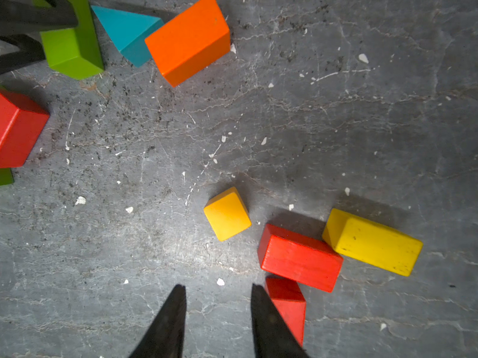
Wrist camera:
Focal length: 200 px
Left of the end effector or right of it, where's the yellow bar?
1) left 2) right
2) right
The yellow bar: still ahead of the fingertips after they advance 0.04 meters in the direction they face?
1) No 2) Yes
2) Yes
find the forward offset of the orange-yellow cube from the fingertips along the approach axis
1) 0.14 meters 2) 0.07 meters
2) 0.07 meters
